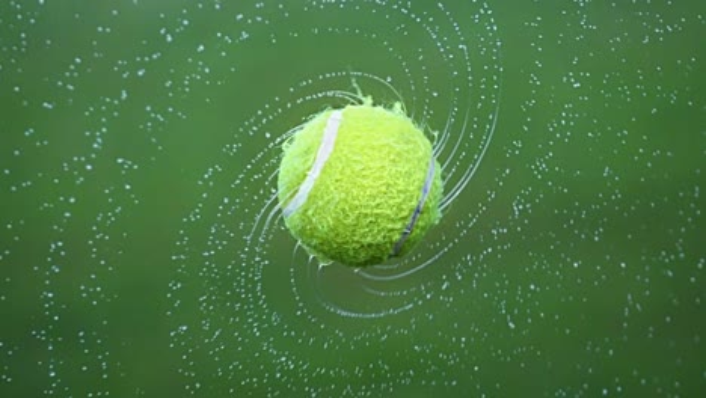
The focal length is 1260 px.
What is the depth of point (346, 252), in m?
0.520
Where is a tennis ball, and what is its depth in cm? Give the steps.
Pixel: (359, 184)
Endpoints: (279, 204), (439, 166)
Span in the image = sqrt((439 - 279)^2 + (204 - 166)^2) = 164 px
True span: about 6.7 cm
Depth = focal length * true span / span in the image = 1260 * 6.7 / 164 = 51.5 cm
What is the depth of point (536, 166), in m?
0.656
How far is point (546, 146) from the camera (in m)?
0.656
